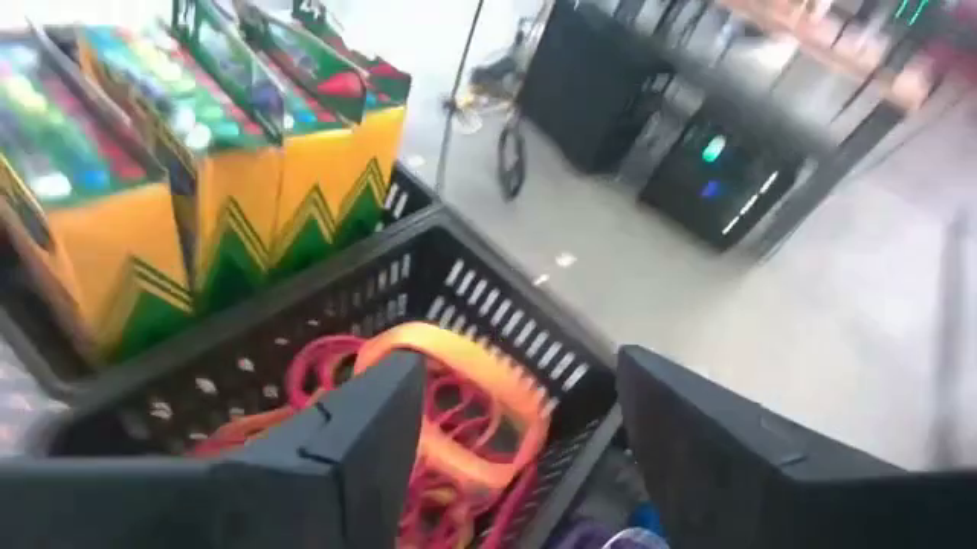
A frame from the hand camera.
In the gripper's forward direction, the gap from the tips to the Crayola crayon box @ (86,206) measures 21 mm.
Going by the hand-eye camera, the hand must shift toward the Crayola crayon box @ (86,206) up.
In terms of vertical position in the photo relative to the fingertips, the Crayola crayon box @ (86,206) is further up.
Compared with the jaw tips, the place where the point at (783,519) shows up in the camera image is lower.
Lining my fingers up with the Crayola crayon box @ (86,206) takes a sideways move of 107 mm to the left.
